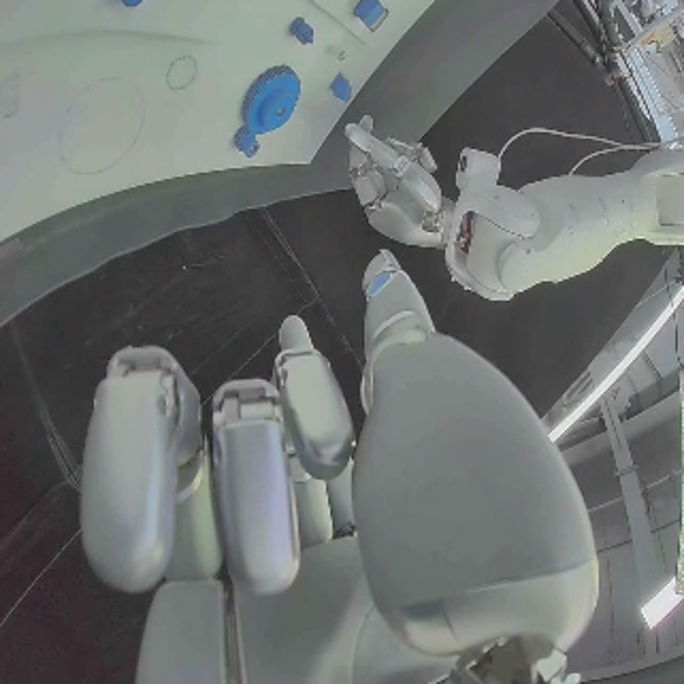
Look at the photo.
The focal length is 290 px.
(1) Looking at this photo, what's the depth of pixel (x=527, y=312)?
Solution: 98.9 cm.
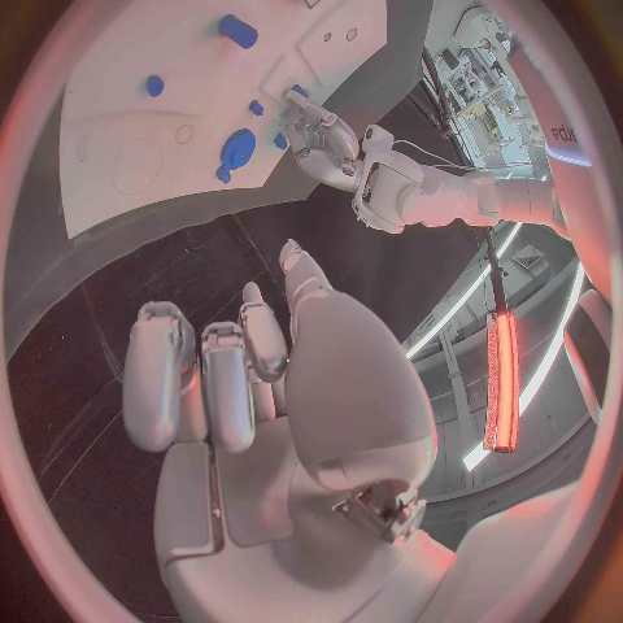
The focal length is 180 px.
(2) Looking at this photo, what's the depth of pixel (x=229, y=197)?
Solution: 33.2 cm.
